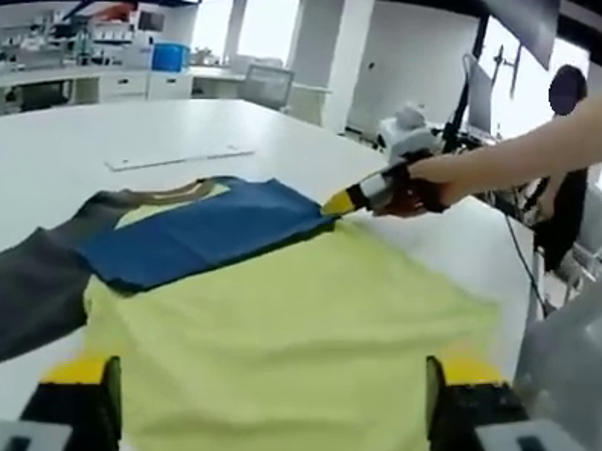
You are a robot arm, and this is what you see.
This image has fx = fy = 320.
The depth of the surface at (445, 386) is 86 mm.
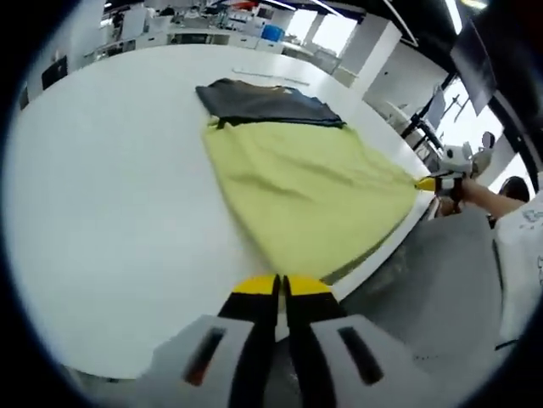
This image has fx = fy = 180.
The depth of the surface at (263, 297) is 83 mm.
